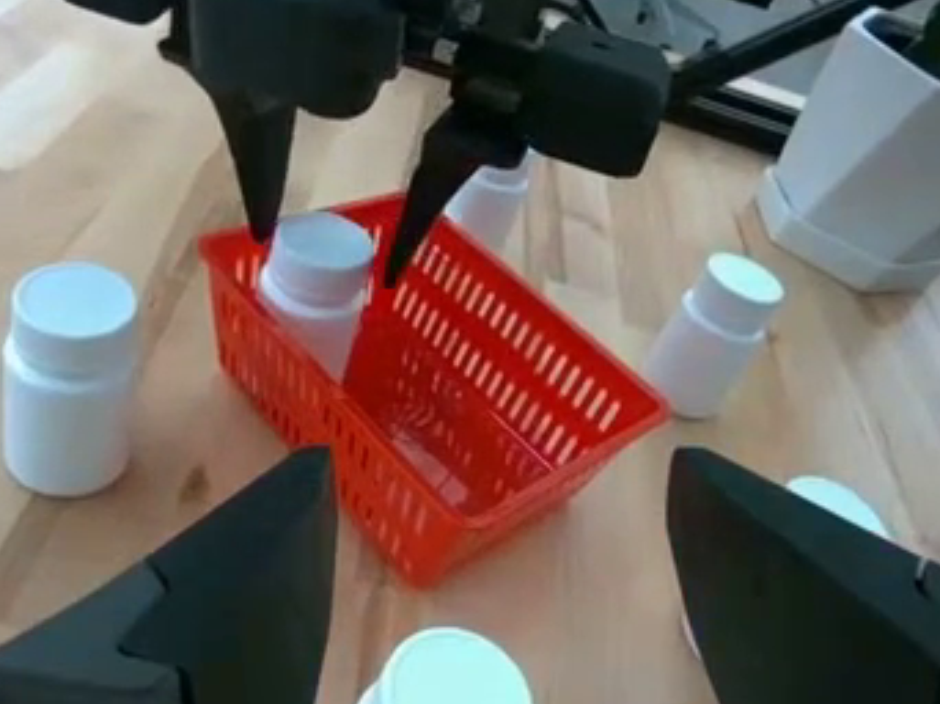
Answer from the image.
The cap at (x=72, y=303) sits 8 inches from the gripper's fingertips.
The axial distance from the jaws to the red basket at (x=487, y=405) is 10 inches.
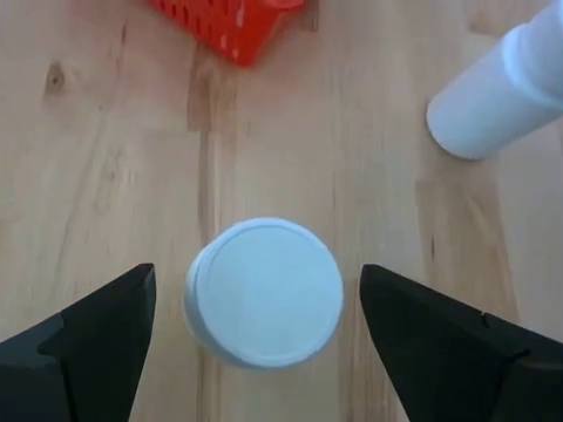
The red basket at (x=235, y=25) sits 4 inches from the gripper's fingertips.
